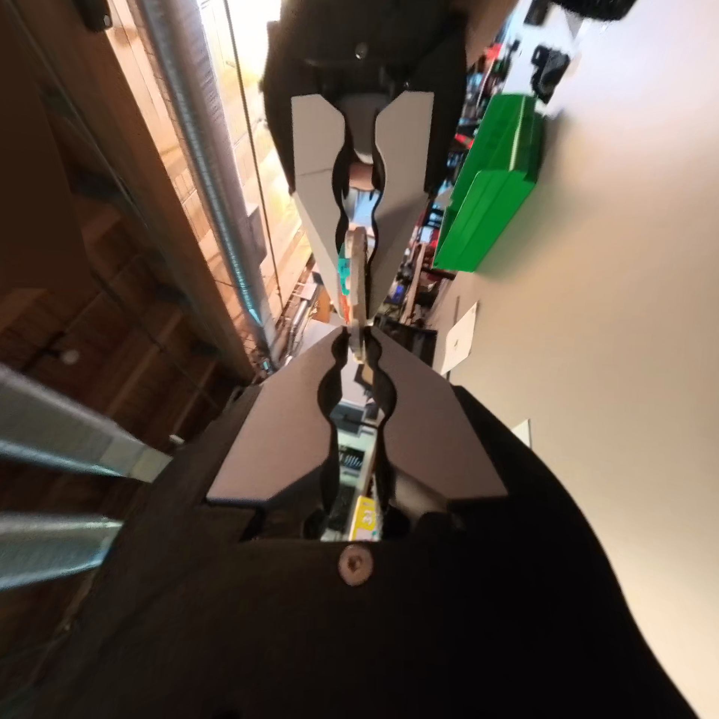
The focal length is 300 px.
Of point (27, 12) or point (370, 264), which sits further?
point (27, 12)

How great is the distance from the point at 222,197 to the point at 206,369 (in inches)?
100.52

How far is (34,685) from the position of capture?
2.687 m

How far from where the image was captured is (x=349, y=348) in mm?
141

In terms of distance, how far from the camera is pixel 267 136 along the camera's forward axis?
452.0cm

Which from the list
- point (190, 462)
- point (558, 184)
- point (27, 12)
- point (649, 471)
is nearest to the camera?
point (190, 462)

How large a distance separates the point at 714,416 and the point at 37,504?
12.716ft

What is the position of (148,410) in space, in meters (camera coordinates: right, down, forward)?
(-2.651, 0.641, 3.783)

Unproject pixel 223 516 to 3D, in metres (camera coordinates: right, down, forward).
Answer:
(-0.027, 0.031, 0.060)

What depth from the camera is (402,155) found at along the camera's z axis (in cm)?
13.7

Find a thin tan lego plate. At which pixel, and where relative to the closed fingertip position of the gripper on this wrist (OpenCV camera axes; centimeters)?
(358, 280), offset (0.0, -1.9, -2.2)

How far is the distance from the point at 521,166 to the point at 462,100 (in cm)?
47.9

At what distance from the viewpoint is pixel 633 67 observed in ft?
1.113

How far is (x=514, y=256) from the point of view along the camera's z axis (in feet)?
1.721

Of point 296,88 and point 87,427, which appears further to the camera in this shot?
point 87,427

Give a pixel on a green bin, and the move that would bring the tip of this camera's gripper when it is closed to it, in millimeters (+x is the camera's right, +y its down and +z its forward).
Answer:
(490, 187), offset (230, -288, 379)

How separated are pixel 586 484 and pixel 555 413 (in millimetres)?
77

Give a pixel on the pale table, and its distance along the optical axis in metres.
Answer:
[607, 350], 0.258 metres

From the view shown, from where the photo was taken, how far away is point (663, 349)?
0.208m

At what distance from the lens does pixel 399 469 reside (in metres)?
0.070
